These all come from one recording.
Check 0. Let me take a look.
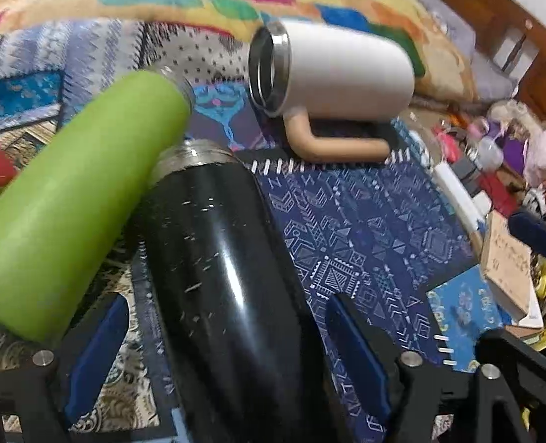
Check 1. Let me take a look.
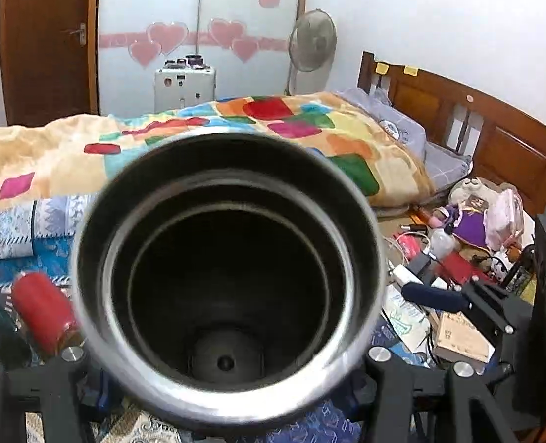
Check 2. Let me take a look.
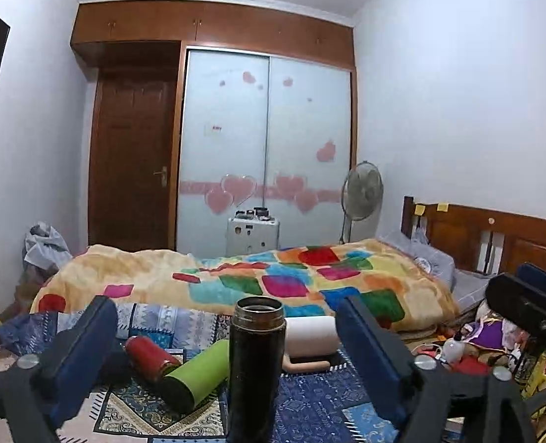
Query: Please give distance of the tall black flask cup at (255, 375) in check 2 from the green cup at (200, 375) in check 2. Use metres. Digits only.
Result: 0.151
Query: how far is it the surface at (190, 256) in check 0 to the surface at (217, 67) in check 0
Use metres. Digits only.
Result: 0.409
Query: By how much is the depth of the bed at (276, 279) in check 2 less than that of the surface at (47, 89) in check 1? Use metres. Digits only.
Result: 0.748
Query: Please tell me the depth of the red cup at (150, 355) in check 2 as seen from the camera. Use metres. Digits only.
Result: 0.441
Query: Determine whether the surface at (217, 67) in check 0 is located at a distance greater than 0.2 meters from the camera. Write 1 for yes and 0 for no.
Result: 1
